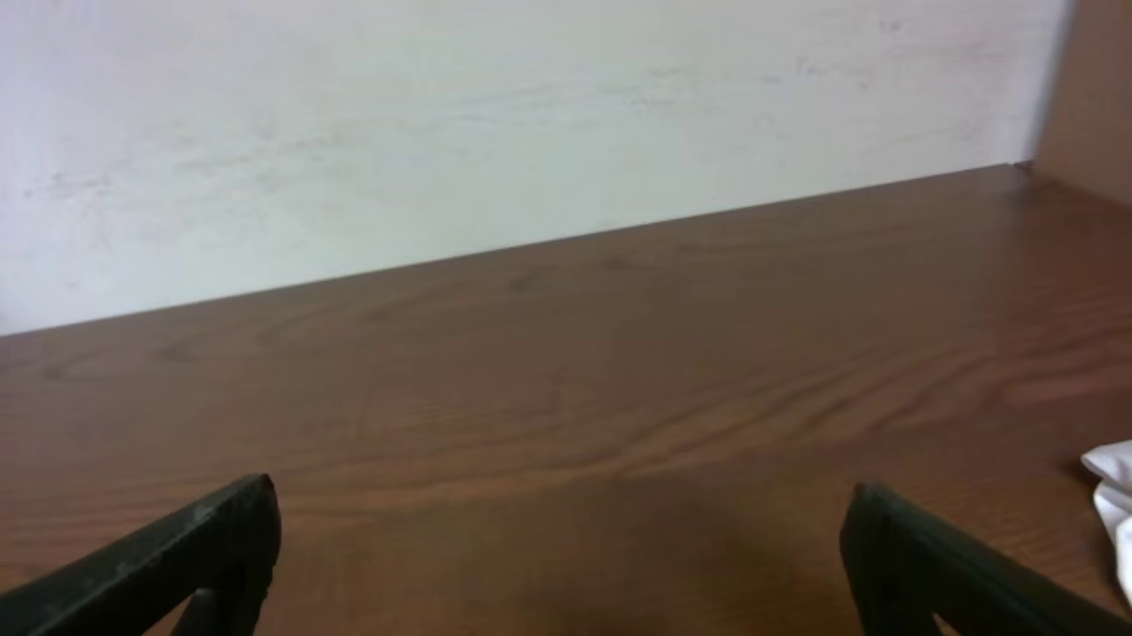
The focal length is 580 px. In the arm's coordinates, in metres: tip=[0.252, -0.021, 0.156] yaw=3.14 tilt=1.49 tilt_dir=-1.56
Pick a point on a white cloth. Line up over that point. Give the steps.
White cloth: at (1106, 460)
Going straight down, the gripper lands: below the image
Error right in the image ≈ 0.223 m
Error up in the image ≈ 0.130 m
Image right, in the arm's axes = (cos(yaw), sin(yaw)) = (cos(3.14), sin(3.14)) = (-1.000, 0.002)
Image up, in the arm's axes = (-sin(yaw), cos(yaw)) = (-0.002, -1.000)
Move = error right × image right + error up × image up = 0.223 × (-1.000, 0.002) + 0.130 × (-0.002, -1.000) = (-0.223, -0.130) m
New position = tip + move = (0.252, -0.021) + (-0.223, -0.130) = (0.029, -0.151) m
Distance to move = √((-0.223)² + (-0.130)²) = 0.258 m
Lined up before moving (within 0.02 m)? 0.258 ≥ 0.02, so no
